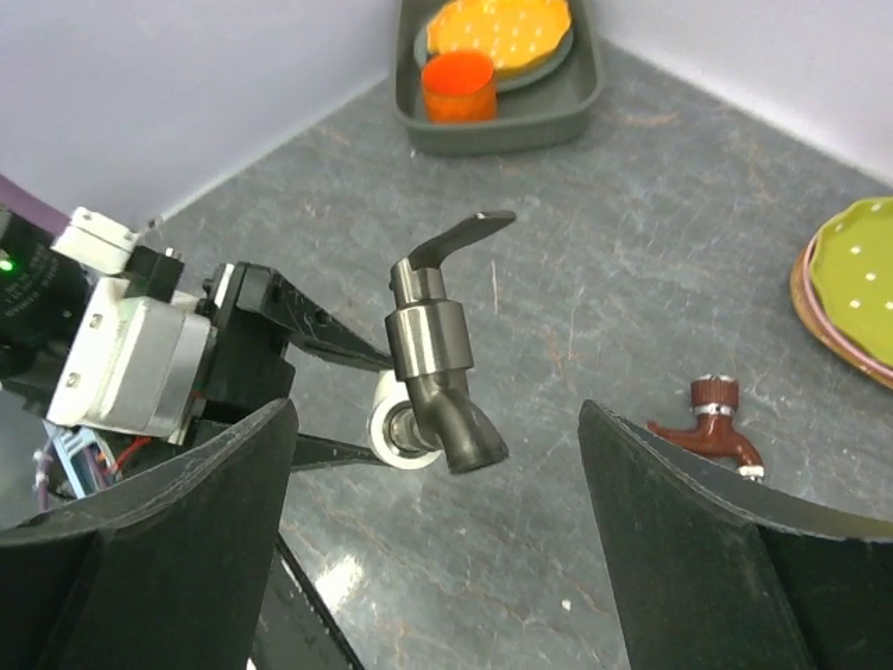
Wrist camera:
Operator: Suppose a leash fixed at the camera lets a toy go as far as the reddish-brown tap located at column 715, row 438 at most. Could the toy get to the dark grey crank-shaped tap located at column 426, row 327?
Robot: yes
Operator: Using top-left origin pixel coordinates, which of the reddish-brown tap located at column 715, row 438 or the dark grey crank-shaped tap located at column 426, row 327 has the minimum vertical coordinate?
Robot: the dark grey crank-shaped tap
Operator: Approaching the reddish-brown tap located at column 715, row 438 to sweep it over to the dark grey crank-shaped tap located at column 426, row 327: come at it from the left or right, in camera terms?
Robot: right
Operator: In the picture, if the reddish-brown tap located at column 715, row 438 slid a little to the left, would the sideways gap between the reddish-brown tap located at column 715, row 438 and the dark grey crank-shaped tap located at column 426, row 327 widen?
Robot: no
